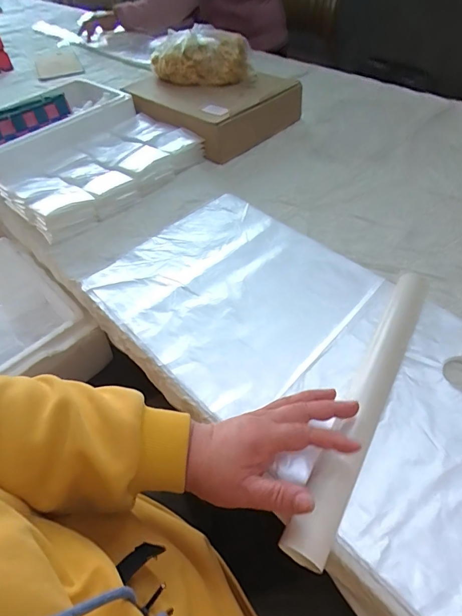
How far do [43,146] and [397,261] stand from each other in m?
0.659

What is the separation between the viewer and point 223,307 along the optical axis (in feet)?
1.697

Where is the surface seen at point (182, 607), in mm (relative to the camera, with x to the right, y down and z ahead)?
(-40, 246, 312)

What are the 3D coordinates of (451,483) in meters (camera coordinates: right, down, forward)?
(0.207, 0.165, 0.357)

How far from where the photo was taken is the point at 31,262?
718 mm

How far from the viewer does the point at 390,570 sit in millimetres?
316

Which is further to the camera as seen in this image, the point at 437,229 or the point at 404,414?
the point at 437,229

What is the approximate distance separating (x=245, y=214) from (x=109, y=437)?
0.435 metres

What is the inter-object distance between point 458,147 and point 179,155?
1.749 feet

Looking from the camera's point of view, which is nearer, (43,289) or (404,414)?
(404,414)

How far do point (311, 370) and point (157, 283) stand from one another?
9.99 inches

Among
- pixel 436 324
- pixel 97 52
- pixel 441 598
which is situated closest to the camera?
pixel 441 598

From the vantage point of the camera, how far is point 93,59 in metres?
1.193

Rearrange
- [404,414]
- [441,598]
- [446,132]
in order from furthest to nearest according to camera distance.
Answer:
1. [446,132]
2. [404,414]
3. [441,598]

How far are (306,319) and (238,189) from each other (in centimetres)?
30.9

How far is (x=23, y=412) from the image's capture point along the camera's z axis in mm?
305

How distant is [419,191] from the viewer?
64.5 cm

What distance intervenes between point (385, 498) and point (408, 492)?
0.023 m

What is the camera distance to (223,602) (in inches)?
13.20

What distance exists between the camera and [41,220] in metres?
0.605

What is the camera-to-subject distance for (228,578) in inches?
14.41

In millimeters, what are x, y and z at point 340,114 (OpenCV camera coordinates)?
(234, -414, 814)

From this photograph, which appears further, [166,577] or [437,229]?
[437,229]
